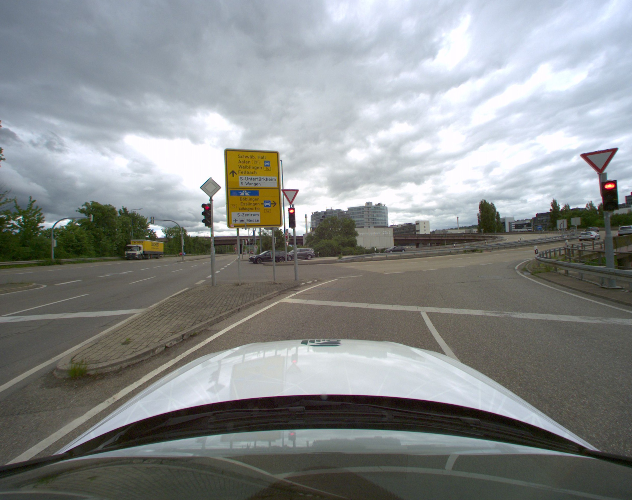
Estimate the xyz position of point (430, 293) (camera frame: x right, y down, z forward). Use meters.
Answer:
(3.62, 1.35, 7.69)

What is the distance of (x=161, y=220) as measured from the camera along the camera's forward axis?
3625 cm

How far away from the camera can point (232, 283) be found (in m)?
10.5

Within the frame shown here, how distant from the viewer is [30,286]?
1056 cm

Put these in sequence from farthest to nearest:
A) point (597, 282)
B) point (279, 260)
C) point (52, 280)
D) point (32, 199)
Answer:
point (32, 199)
point (279, 260)
point (52, 280)
point (597, 282)

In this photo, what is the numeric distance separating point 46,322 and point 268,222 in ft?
22.4

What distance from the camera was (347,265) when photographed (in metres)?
21.0

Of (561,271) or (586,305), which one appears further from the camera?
(561,271)

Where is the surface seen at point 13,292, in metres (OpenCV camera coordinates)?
(-12.01, 1.64, 9.71)

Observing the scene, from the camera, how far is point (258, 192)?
403 inches

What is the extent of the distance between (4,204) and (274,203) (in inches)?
1395

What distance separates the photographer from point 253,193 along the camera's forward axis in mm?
10177

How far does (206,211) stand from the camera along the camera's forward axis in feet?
31.6

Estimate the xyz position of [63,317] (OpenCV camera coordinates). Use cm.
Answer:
(-601, 157, 582)

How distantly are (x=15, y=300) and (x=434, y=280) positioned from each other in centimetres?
1520

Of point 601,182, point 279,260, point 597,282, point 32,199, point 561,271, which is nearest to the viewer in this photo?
point 601,182

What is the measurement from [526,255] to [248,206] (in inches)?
1034

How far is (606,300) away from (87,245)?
55721 mm

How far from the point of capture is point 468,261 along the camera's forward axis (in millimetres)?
20958

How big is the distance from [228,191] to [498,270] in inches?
577

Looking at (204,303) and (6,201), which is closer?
(204,303)

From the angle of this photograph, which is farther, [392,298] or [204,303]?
[392,298]

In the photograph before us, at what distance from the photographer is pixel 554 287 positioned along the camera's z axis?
8.20 metres
